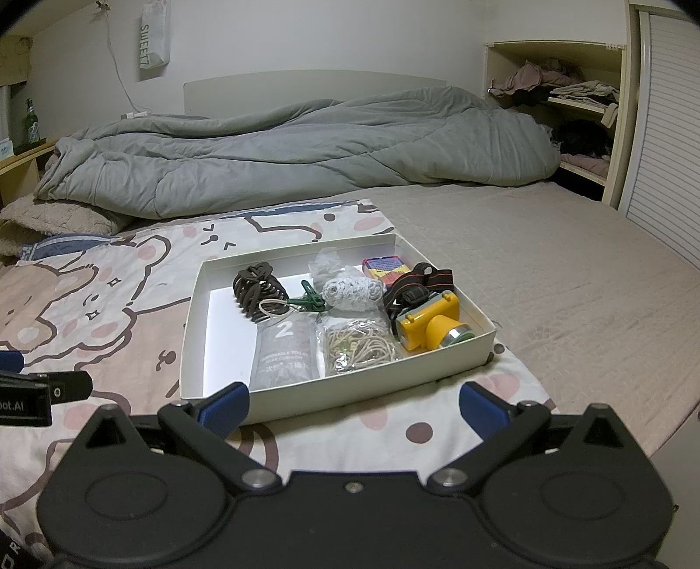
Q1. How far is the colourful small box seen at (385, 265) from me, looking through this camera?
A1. The camera is 49.7 cm from the colourful small box seen at (385, 265).

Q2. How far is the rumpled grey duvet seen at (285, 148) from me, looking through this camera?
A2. The camera is 84.1 cm from the rumpled grey duvet seen at (285, 148).

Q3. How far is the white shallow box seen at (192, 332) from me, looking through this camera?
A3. The camera is 33.9 cm from the white shallow box seen at (192, 332).

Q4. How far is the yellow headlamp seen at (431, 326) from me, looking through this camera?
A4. The camera is 34.0 cm from the yellow headlamp seen at (431, 326).

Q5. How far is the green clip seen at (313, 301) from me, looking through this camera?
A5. The camera is 41.3 cm from the green clip seen at (313, 301).

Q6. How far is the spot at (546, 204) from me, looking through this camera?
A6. The camera is 86.4 cm from the spot at (546, 204).

